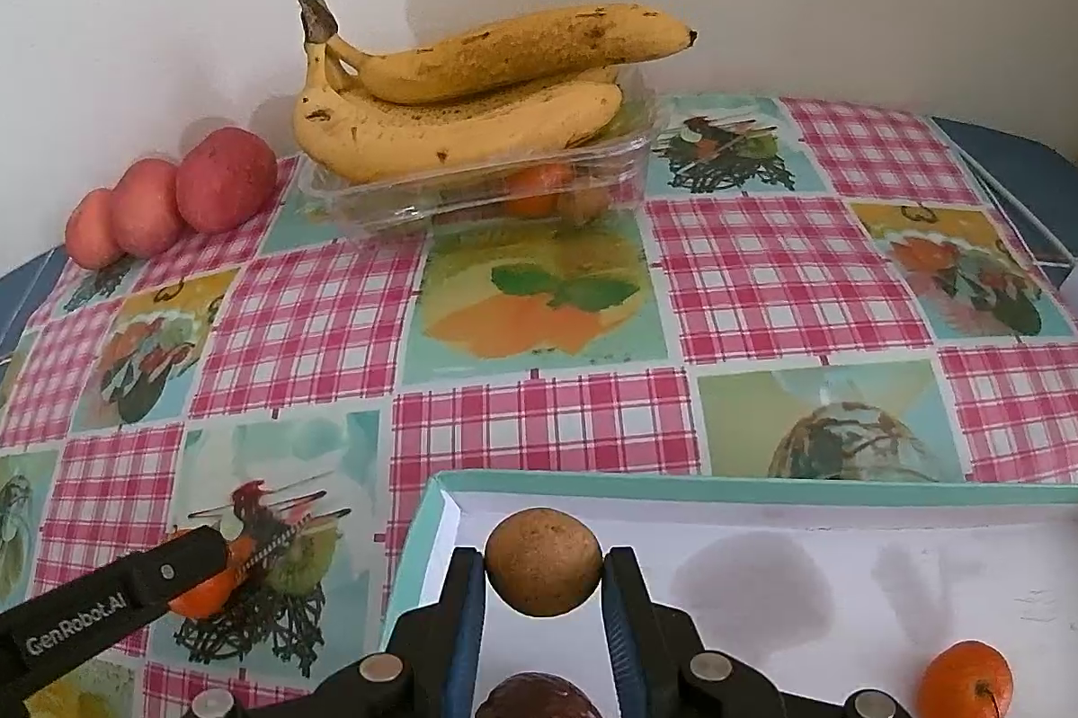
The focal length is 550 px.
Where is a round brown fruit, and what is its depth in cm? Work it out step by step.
Position in the image: (541, 557)
Edges: (502, 520), (582, 601)
Apparent size = sqrt((582 - 502)**2 + (601 - 520)**2) = 114 px
Real size ~ 2.6 cm
Distance from the camera = focal length * real size / apparent size = 550 * 2.6 / 114 = 12.5 cm
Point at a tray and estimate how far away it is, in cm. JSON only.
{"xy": [836, 585], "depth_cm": 17.3}
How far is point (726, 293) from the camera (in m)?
0.239
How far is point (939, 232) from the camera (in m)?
0.253
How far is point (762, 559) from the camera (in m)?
0.183
